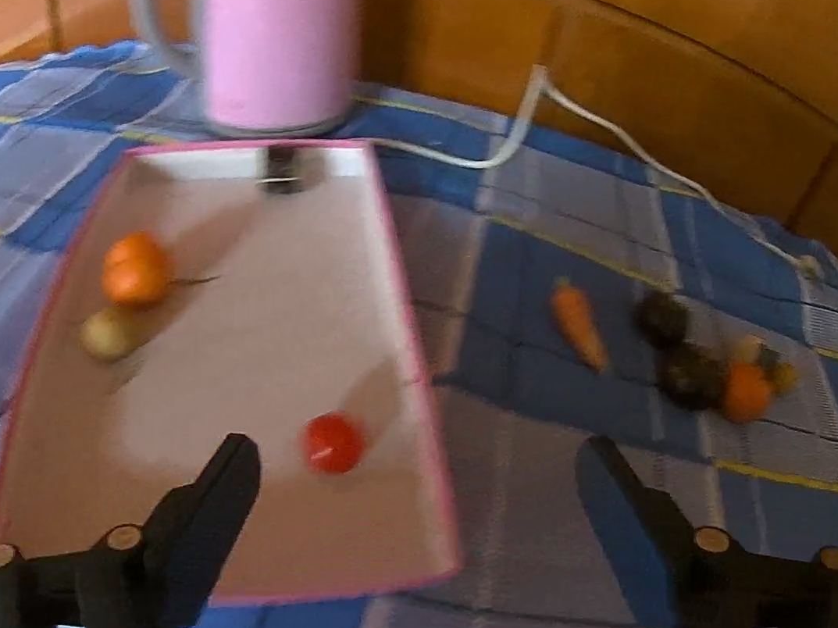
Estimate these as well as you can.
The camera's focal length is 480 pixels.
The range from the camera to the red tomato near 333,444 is 18.4 cm.
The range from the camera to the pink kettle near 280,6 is 30.1 cm.
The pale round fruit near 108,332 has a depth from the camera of 20.1 cm.
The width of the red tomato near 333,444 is 2.6 cm.
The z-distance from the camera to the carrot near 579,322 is 28.0 cm.
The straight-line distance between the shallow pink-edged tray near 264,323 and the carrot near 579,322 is 18.2 cm.
